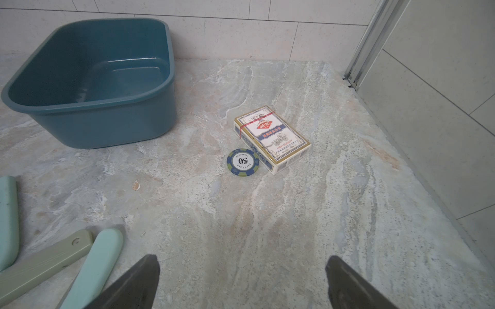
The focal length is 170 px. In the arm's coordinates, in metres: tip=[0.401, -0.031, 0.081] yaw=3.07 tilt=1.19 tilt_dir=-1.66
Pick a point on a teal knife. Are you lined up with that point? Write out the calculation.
Teal knife: pixel (93, 267)
Going straight down, the gripper lands at: (238, 283)
Offset right in the image ~ -0.120 m
Offset up in the image ~ 0.008 m
Image right, in the arm's axes = (cos(yaw), sin(yaw)) = (cos(3.07), sin(3.07)) = (-0.997, 0.072)
Image up, in the arm's axes = (-sin(yaw), cos(yaw)) = (-0.072, -0.997)
Move = offset right * image right + offset up * image up = -0.120 * (-0.997, 0.072) + 0.008 * (-0.072, -0.997) = (0.119, -0.017) m
Goal = tip + move = (0.401, -0.031) + (0.119, -0.017) = (0.520, -0.048) m
Distance to move = sqrt(0.119**2 + (-0.017)**2) = 0.120 m
Lined up (within 0.02 m)? 0.120 >= 0.02, so no
